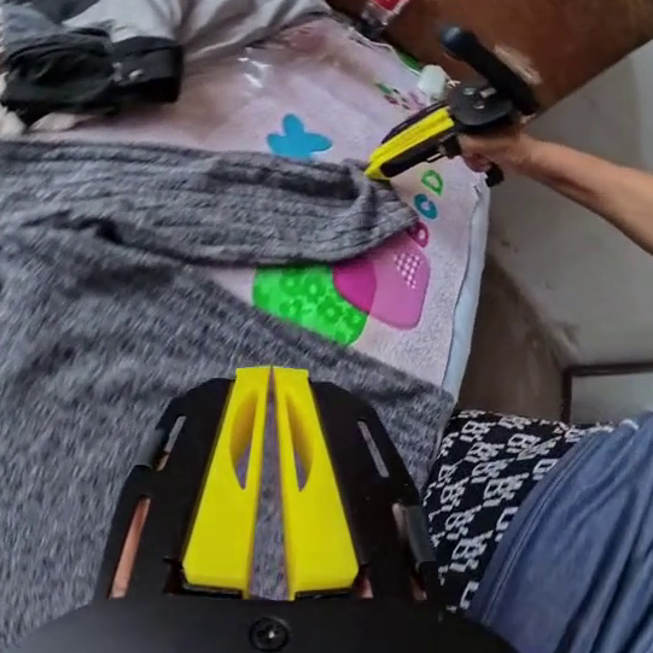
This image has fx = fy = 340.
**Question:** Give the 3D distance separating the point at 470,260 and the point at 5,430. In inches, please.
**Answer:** Roughly 25.3 inches.

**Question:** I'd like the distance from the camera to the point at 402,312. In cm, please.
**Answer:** Roughly 43.8 centimetres.

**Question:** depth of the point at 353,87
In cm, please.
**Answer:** Roughly 54.9 centimetres.

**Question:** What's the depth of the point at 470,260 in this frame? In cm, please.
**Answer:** Roughly 55.3 centimetres.

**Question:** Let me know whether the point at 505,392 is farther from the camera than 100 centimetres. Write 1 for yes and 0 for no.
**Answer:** 1

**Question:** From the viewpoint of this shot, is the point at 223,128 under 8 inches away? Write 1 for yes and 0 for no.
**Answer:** 0

